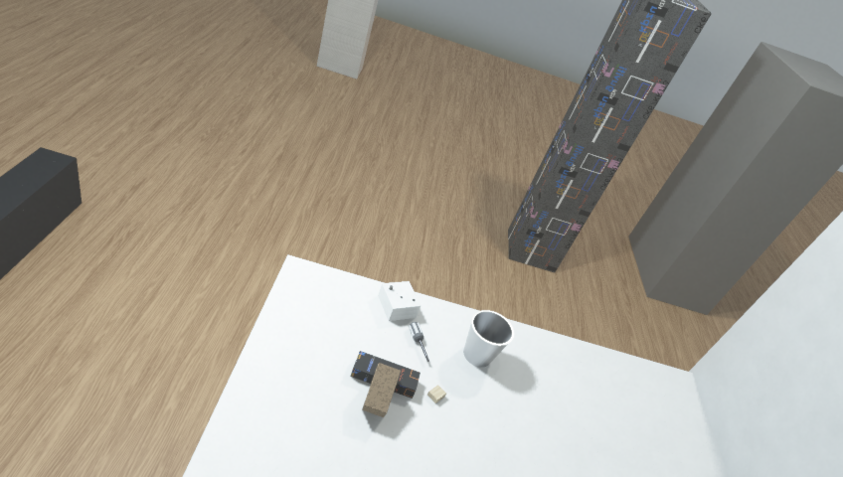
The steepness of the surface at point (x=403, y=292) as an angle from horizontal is 0°.
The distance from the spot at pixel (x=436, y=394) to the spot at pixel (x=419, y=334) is 13 centimeters.
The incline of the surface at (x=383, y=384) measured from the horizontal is 24°.
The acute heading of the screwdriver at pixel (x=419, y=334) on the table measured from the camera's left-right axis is 70°.
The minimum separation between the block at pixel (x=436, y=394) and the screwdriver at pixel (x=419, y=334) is 5 centimeters.
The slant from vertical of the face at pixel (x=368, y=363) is 90°.
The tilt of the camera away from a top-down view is 52°.
